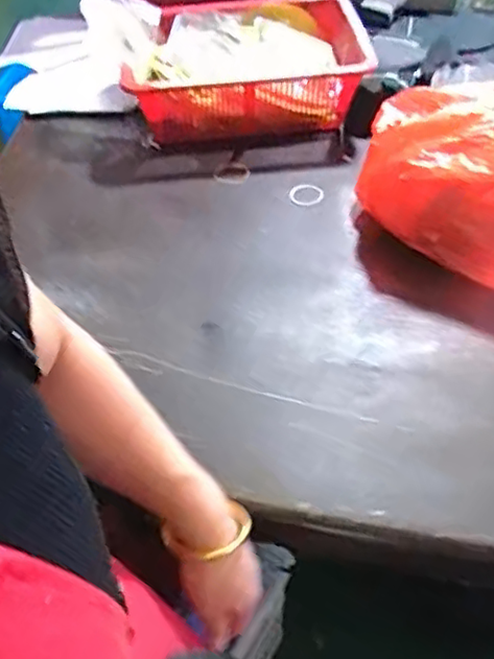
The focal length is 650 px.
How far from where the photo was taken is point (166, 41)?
3.907 ft

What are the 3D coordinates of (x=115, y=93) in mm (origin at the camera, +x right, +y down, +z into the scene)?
(-231, -414, 1135)

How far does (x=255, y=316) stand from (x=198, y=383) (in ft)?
0.408

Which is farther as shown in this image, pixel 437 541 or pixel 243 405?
pixel 243 405

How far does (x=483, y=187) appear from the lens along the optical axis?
797 mm

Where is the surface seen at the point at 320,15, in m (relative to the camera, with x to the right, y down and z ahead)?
(0.133, -0.573, 1.200)

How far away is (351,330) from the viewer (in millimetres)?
794

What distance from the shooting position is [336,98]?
109.4 centimetres

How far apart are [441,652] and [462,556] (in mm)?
673

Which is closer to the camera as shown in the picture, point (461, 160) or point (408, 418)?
point (408, 418)

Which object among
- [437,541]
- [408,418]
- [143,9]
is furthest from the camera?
[143,9]

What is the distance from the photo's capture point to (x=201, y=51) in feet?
3.870

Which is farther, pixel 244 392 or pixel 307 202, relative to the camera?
pixel 307 202

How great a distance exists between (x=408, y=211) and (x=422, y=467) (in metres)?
0.342

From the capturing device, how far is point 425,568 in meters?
0.657

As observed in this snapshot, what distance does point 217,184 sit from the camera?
1.026 meters

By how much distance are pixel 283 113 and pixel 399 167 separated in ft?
1.073

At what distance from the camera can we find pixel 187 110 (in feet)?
3.583

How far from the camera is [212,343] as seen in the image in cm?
79.9

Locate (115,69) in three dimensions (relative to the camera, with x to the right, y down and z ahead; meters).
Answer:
(-0.222, -0.438, 1.092)

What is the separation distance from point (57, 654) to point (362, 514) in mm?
462

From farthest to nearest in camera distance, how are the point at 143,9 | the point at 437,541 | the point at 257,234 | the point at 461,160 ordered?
the point at 143,9, the point at 257,234, the point at 461,160, the point at 437,541

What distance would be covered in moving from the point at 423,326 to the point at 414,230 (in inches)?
5.62
